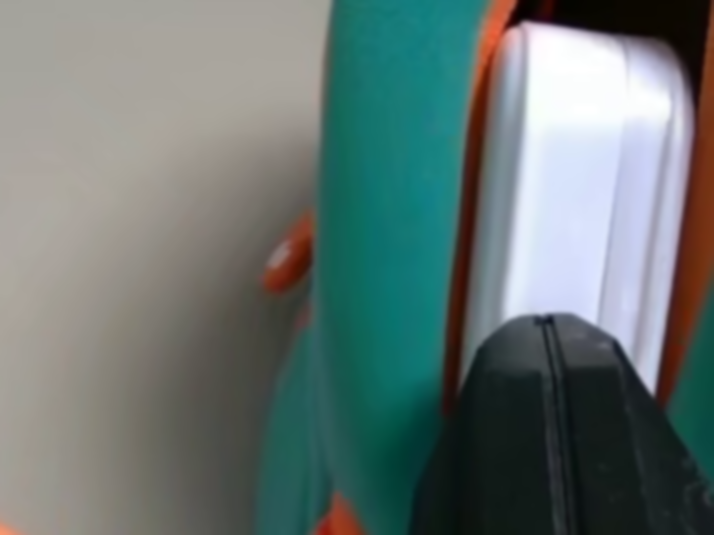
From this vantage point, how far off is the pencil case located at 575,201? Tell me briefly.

4.4 inches from the camera.

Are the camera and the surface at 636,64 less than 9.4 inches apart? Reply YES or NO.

YES

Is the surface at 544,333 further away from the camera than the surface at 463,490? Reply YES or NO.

YES

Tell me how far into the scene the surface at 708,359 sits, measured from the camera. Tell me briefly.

Maybe 4.5 inches.

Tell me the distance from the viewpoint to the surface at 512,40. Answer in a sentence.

The surface at 512,40 sits about 4.5 inches away.

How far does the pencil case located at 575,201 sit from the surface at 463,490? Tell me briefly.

Approximately 1.8 inches.

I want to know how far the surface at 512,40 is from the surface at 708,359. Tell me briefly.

~2.0 inches

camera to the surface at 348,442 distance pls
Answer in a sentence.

I'd estimate 4.7 inches.

